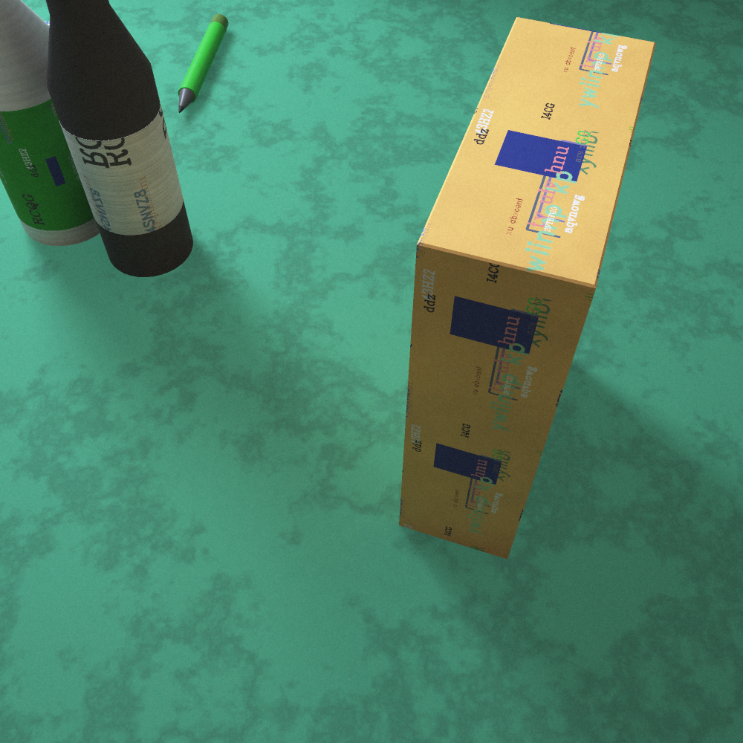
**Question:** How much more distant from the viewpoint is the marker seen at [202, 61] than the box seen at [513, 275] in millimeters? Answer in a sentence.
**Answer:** That's about 419 millimetres.

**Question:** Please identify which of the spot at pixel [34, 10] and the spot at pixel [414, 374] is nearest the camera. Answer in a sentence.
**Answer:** Pretty sure it's the spot at pixel [414, 374].

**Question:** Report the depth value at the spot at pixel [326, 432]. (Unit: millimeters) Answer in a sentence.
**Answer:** That's 493 millimetres.

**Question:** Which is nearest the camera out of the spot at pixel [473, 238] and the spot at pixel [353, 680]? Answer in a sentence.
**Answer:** The spot at pixel [473, 238] is closer to the camera.

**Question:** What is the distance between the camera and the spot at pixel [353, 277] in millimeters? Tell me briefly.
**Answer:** About 568 millimetres.

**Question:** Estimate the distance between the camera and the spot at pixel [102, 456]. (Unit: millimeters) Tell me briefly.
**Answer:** Maybe 483 millimetres.

